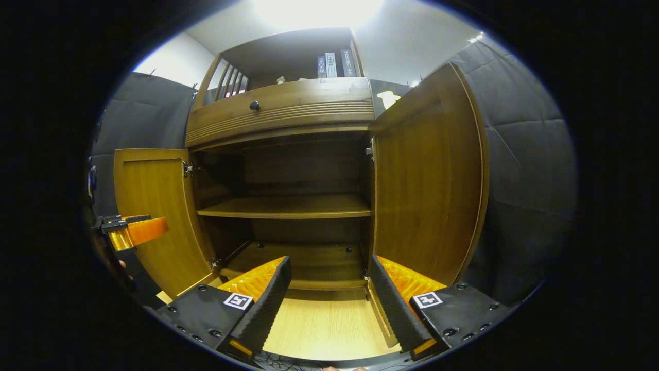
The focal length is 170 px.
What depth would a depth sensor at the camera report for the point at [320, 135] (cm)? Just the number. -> 39.7
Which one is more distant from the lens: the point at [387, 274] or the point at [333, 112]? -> point at [333, 112]
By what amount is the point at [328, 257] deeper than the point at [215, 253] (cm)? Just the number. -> 18.1
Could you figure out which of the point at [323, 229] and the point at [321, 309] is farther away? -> point at [323, 229]
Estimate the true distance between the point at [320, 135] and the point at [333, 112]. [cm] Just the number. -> 8.5
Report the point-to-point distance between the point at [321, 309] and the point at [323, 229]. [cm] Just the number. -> 43.7
